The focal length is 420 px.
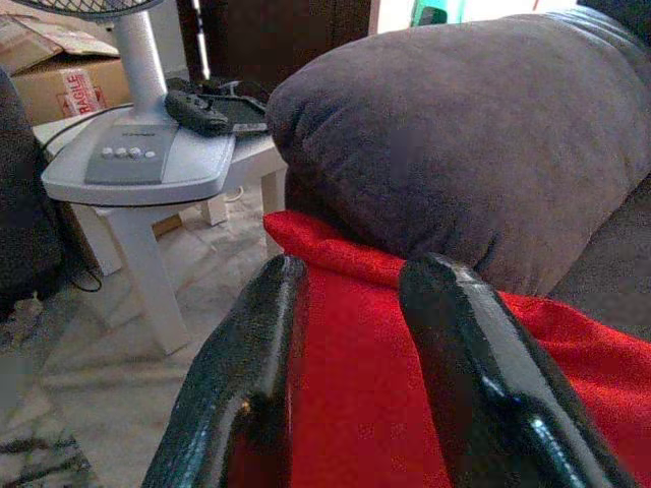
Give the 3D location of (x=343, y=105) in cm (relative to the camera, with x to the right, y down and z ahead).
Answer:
(1.0, -9.8, 29.1)

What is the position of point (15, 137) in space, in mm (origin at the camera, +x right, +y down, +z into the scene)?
(-505, -171, 657)

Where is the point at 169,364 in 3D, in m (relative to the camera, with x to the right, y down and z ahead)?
(-0.294, 0.222, 0.754)

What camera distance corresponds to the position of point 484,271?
265mm

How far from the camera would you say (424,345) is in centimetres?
9.0

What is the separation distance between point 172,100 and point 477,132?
46.6cm

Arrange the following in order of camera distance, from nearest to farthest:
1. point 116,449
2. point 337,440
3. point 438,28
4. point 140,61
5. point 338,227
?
point 337,440 → point 338,227 → point 438,28 → point 140,61 → point 116,449

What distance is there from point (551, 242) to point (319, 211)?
173mm

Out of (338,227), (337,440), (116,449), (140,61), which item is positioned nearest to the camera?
(337,440)

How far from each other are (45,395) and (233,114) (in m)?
0.577

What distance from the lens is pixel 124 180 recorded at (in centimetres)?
51.4

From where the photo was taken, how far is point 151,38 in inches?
22.01

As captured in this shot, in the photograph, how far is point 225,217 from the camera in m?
1.055

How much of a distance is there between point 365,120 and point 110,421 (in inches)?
26.31

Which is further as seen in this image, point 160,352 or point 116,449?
point 160,352

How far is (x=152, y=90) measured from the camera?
23.18 inches

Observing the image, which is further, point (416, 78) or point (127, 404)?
point (127, 404)

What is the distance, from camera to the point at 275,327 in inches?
2.65

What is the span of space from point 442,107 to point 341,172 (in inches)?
3.23

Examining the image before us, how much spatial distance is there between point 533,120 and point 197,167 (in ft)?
1.336

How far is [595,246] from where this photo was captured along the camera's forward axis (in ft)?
1.177

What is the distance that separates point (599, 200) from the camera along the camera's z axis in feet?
1.100

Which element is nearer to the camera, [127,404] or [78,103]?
[127,404]
